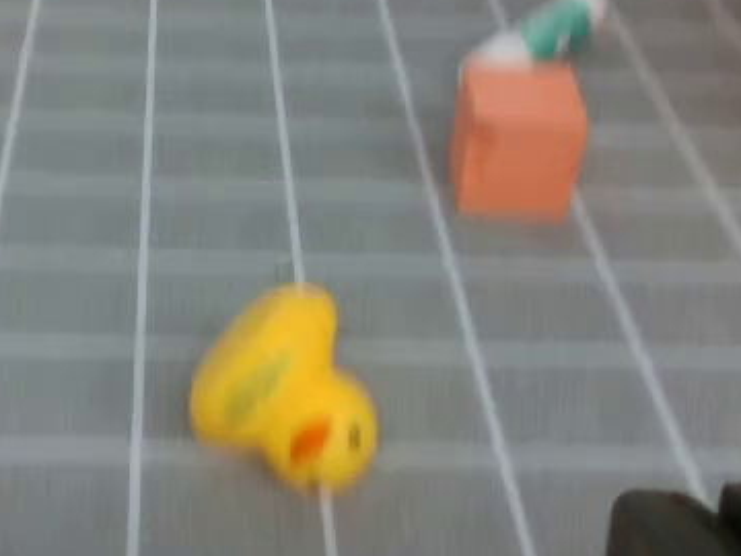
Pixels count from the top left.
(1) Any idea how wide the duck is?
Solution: 4.2 cm
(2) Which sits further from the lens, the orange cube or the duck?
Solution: the orange cube
